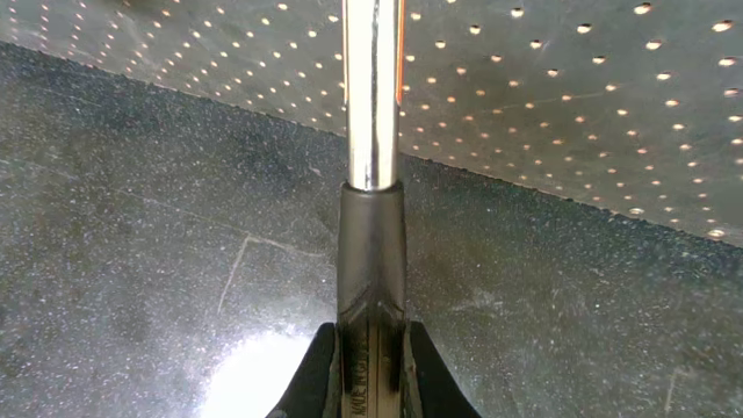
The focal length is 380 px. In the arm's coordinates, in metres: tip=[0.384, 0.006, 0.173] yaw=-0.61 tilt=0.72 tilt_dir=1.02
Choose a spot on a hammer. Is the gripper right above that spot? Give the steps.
Hammer: at (372, 233)
Where the gripper would land: (370, 329)
Gap right in the picture ≈ 0.001 m
Gap up in the picture ≈ 0.021 m
Picture right, in the arm's axes = (cos(yaw), sin(yaw)) = (cos(-0.61), sin(-0.61)) = (0.820, -0.573)
Picture up, in the arm's axes = (-sin(yaw), cos(yaw)) = (0.573, 0.820)
Move = gap right * picture right + gap up * picture up = 0.001 * (0.820, -0.573) + 0.021 * (0.573, 0.820) = (0.013, 0.017) m
Goal = tip + move = (0.384, 0.006) + (0.013, 0.017) = (0.397, 0.023) m
Distance to move = sqrt(0.013^2 + 0.017^2) = 0.021 m
Lined up (within 0.02 m)? 0.021 >= 0.02, so no
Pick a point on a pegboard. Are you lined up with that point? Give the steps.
Pegboard: at (581, 116)
Where the gripper would land: (370, 329)
Gap right in the picture ≈ 0.097 m
Gap up in the picture ≈ 0.098 m
Picture right, in the arm's axes = (cos(yaw), sin(yaw)) = (cos(-0.61), sin(-0.61)) = (0.820, -0.573)
Picture up, in the arm's axes = (-sin(yaw), cos(yaw)) = (0.573, 0.820)
Move = gap right * picture right + gap up * picture up = 0.097 * (0.820, -0.573) + 0.098 * (0.573, 0.820) = (0.136, 0.025) m
Goal = tip + move = (0.384, 0.006) + (0.136, 0.025) = (0.520, 0.031) m
Distance to move = sqrt(0.136^2 + 0.025^2) = 0.138 m
Lined up (within 0.02 m)? 0.138 >= 0.02, so no
